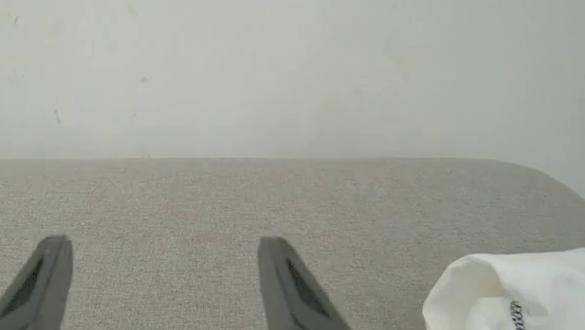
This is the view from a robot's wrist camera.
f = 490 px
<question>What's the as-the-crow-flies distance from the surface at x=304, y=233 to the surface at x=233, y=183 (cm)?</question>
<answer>9.8cm</answer>
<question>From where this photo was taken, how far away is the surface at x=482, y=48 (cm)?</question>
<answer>66.2cm</answer>
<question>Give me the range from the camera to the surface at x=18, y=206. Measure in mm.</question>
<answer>390mm</answer>
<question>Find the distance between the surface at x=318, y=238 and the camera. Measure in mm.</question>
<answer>395mm</answer>
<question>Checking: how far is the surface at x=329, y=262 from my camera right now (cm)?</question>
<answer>37.1cm</answer>
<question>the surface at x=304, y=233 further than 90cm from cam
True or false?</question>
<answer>False</answer>
